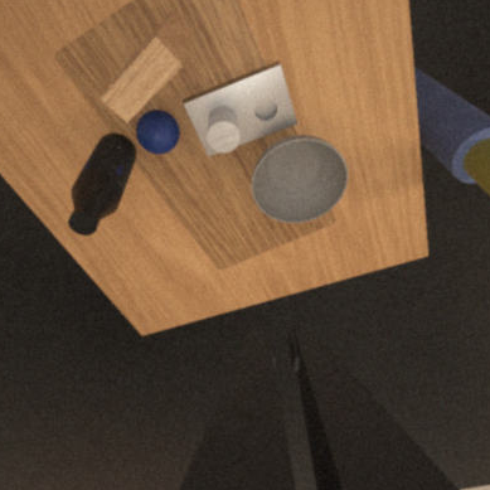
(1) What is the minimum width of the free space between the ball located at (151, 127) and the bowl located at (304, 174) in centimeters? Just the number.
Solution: 10.8
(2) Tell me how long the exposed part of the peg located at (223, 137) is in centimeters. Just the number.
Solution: 5.2
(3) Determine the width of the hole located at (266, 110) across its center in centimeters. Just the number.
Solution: 2.9
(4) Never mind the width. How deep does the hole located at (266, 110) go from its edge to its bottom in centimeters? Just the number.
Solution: 1.6
